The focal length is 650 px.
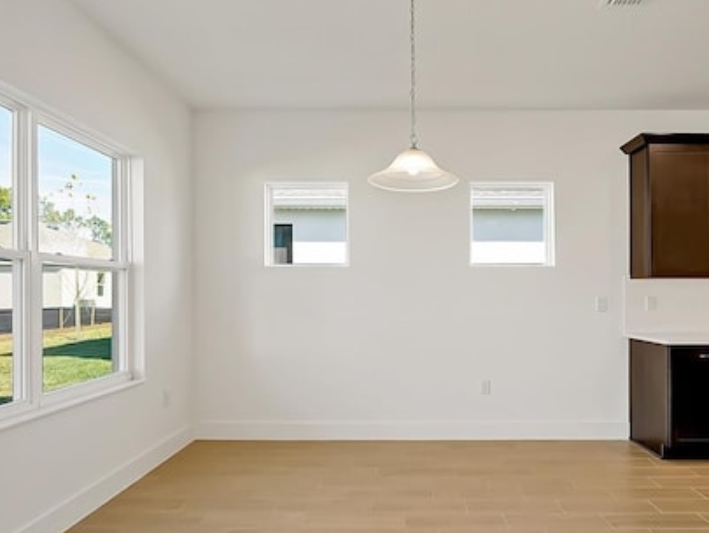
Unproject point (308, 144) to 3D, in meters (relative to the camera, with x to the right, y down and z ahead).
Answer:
(-0.39, -1.04, 5.69)

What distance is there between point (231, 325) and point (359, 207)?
150cm

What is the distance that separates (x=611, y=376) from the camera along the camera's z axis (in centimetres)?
546

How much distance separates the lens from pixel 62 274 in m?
3.83

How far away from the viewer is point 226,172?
5.73 meters

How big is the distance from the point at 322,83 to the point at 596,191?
8.16 feet

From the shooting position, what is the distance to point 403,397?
5.55 m

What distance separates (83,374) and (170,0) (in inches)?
87.2

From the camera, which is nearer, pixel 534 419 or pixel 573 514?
pixel 573 514

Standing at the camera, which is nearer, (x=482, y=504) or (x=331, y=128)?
(x=482, y=504)

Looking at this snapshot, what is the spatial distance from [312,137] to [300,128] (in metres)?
0.13

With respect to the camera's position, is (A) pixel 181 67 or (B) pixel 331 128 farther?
(B) pixel 331 128

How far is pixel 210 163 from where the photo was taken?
5.75 metres

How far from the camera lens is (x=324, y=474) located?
175 inches

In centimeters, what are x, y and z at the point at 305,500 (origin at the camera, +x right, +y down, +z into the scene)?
(-29, 140, 388)

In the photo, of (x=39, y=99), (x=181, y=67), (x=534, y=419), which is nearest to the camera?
(x=39, y=99)

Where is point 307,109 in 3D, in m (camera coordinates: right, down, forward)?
(-0.40, -1.33, 5.64)

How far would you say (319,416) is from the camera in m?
5.58

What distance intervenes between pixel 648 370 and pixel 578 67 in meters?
2.38

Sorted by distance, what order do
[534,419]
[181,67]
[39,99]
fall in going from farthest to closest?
1. [534,419]
2. [181,67]
3. [39,99]

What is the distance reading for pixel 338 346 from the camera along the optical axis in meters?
5.61

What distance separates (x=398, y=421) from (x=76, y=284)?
284 cm

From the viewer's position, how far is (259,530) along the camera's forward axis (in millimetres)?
3394
